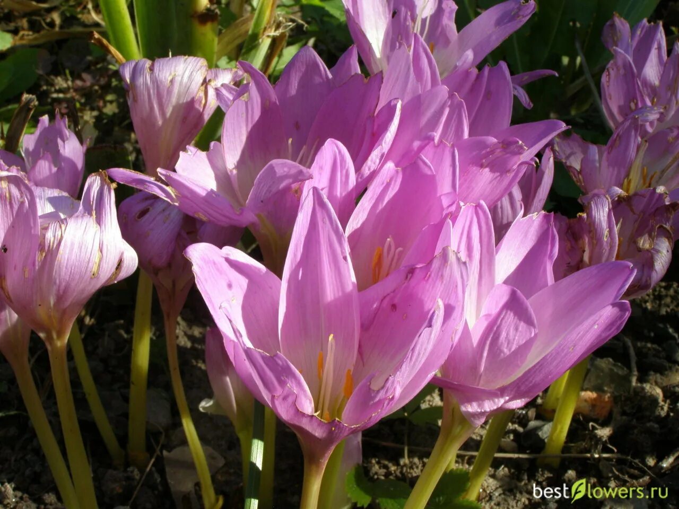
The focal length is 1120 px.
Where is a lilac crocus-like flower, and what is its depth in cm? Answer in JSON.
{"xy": [331, 327], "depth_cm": 32.8}
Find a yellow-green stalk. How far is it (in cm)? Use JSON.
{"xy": [94, 397], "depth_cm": 42.0}
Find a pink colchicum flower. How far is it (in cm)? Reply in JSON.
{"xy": [280, 148], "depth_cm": 36.7}
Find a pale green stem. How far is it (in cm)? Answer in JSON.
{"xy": [140, 373], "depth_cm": 41.5}
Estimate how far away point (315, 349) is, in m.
0.332
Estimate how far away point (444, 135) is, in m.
0.341
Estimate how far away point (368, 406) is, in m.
0.303
